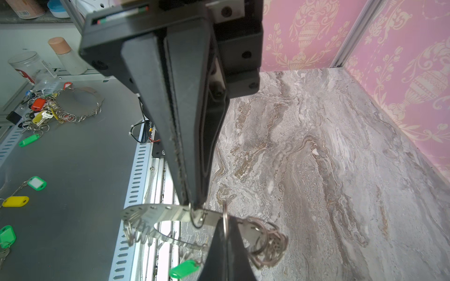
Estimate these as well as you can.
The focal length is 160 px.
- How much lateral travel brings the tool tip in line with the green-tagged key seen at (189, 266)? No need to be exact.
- My estimate is 7 centimetres to the left.
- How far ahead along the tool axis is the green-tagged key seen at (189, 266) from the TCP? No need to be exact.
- About 11 centimetres, forward only.
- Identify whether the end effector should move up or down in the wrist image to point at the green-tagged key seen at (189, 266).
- Down.
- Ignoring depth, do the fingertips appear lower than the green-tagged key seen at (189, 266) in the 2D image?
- No.
